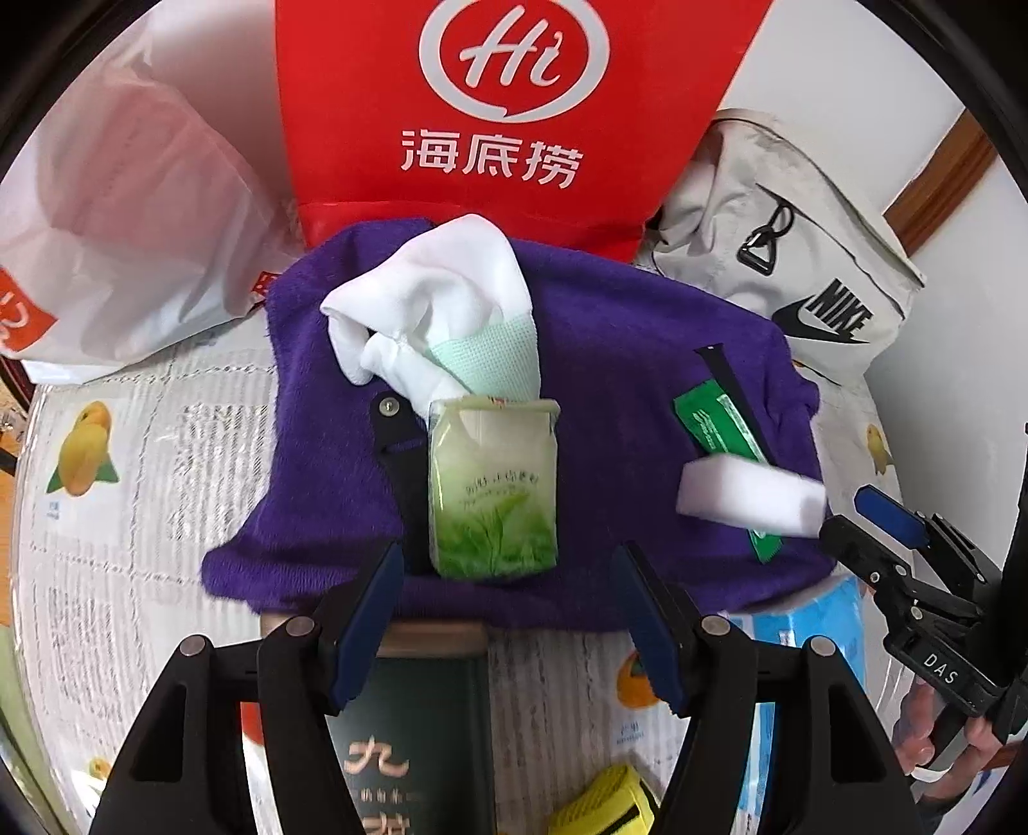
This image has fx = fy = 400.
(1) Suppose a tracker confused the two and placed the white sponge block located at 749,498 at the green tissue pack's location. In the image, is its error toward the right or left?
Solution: left
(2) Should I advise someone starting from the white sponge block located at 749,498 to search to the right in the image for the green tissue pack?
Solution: no
